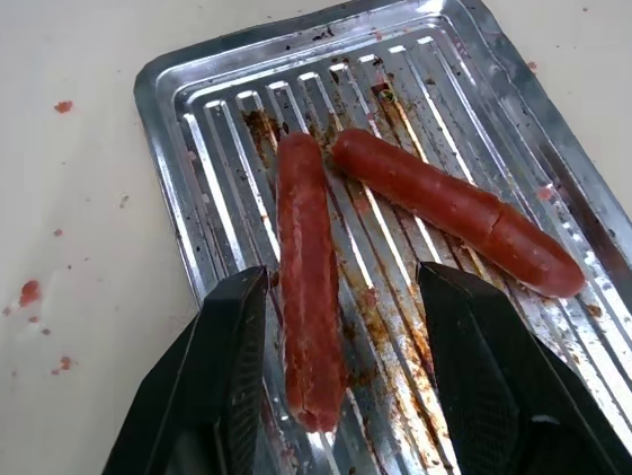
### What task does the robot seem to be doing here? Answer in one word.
Grasping

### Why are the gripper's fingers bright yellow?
They aren't yellow; they're black.

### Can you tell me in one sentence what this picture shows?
A black two-fingered gripper reaches toward two reddish sausages lying on a stained, ridged silver tray on a pale surface with small reddish bits scattered on it.

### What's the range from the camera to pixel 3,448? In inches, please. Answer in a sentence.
The depth at pixel 3,448 is 5.1 in.

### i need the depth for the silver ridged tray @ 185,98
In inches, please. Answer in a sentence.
The distance from the camera to the silver ridged tray @ 185,98 is 6.6 in.

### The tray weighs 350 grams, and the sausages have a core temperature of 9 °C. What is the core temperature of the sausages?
9 °C

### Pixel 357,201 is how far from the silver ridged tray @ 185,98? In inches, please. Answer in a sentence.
The Euclidean distance from the silver ridged tray @ 185,98 to pixel 357,201 measures 3.0 in.

